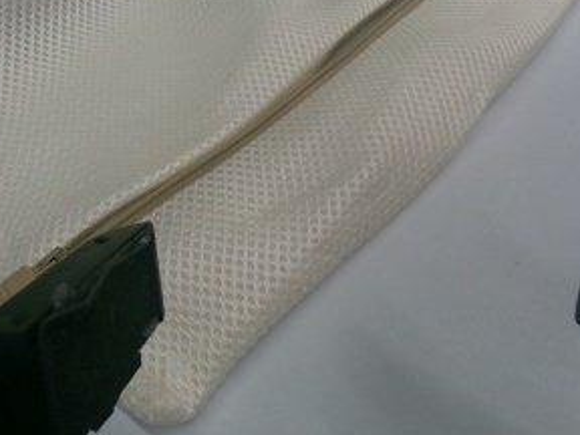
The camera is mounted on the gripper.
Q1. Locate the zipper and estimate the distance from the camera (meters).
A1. (250, 127), 0.192 metres

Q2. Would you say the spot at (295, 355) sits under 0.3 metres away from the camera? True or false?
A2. True

